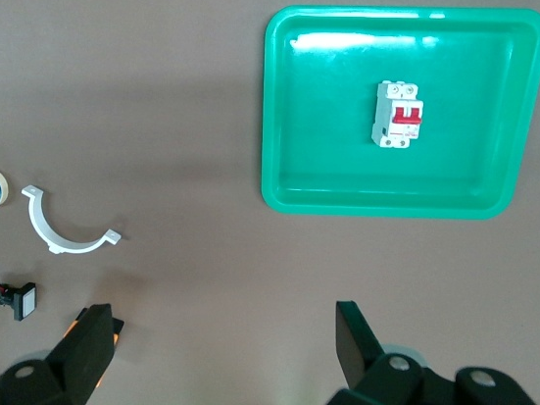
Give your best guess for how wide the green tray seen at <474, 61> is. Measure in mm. Looks like 336 mm.
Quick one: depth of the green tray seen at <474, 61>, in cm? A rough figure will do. The depth is 48 cm.
